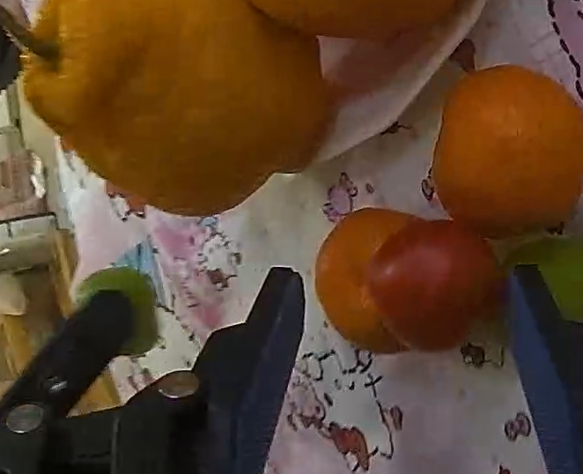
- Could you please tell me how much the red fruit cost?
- I'm sorry, but the price of the red fruit can't be told from this photo.
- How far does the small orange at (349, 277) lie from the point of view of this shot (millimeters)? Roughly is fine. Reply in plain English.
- The camera is 160 mm from the small orange at (349, 277).
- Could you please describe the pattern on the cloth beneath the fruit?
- Small printed figures and pinkish patches on white
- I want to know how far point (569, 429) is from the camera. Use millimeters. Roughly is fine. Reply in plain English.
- 71 mm.
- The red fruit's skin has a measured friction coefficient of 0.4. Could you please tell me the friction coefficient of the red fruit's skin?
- The friction coefficient of the red fruit's skin is 0.4.
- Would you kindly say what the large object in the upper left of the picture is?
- It is a large, bumpy yellow-orange fruit with a stem.
